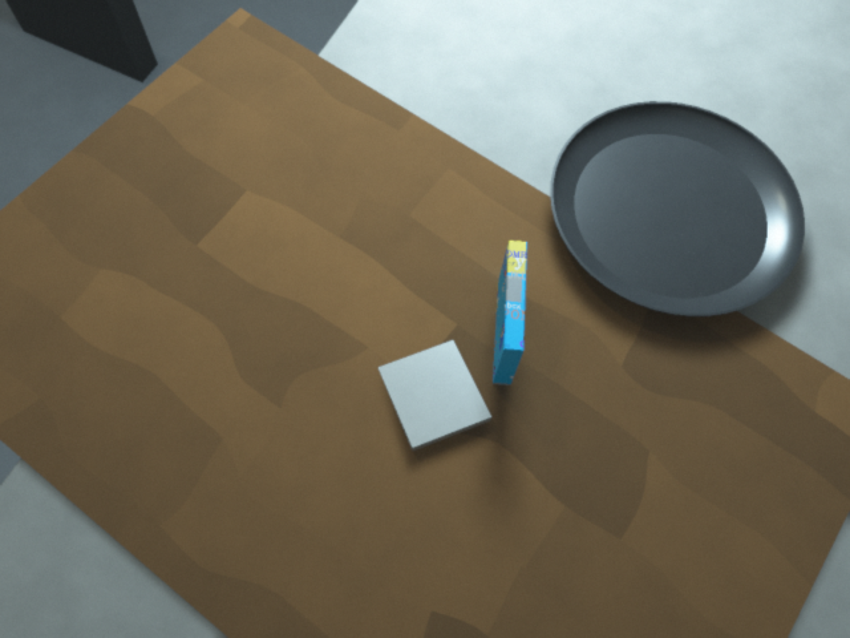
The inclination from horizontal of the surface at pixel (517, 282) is 1°.
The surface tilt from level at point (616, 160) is 0°.
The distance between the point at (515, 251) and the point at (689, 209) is 19.1 centimeters.
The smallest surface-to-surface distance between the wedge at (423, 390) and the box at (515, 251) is 1.3 centimeters.
